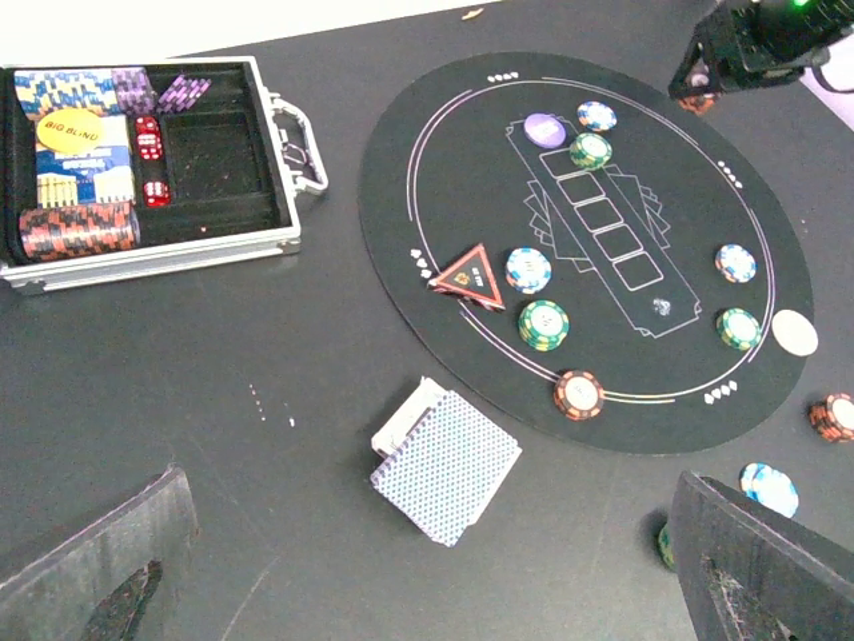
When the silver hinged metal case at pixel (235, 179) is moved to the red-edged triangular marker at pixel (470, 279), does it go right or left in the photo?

Right

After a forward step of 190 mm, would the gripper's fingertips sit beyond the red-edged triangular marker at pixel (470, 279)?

No

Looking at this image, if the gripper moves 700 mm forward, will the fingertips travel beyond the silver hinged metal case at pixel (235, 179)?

Yes

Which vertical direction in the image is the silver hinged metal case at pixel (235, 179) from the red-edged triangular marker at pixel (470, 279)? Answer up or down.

Up

